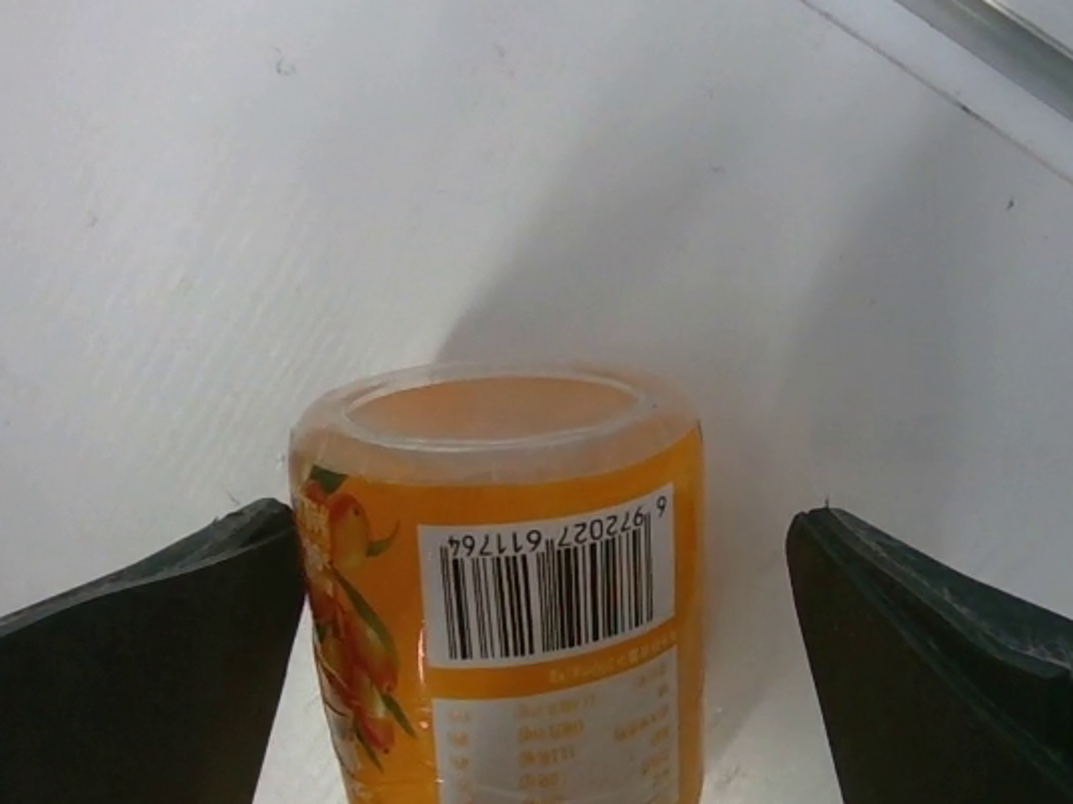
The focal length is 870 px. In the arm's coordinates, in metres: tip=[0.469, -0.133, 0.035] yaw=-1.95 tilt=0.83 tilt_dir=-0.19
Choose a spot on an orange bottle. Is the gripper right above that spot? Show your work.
Orange bottle: pixel (497, 483)
Going straight down, the gripper lands at: (546, 519)
Gap right in the image ≈ 0.003 m
Gap up in the image ≈ 0.012 m
Image right, in the arm's axes = (cos(yaw), sin(yaw)) = (cos(-1.95), sin(-1.95)) = (-0.370, -0.929)
Image up, in the arm's axes = (-sin(yaw), cos(yaw)) = (0.929, -0.370)
Move = gap right × image right + gap up × image up = 0.003 × (-0.370, -0.929) + 0.012 × (0.929, -0.370) = (0.010, -0.007) m
New position = tip + move = (0.469, -0.133) + (0.010, -0.007) = (0.479, -0.140) m
Length of the move = √(0.010² + (-0.007)²) = 0.012 m
Lined up (within 0.02 m)? 0.012 < 0.02, so yes
